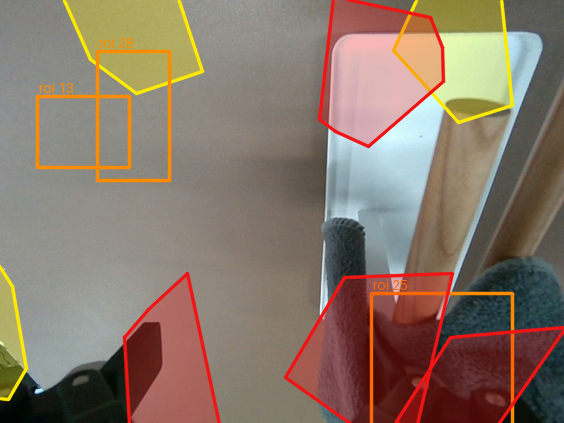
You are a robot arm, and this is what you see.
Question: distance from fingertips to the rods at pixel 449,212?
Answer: ~11.0 cm.

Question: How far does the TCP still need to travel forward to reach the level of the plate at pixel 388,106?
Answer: ~5.4 cm.

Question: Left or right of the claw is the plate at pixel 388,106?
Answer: Right.

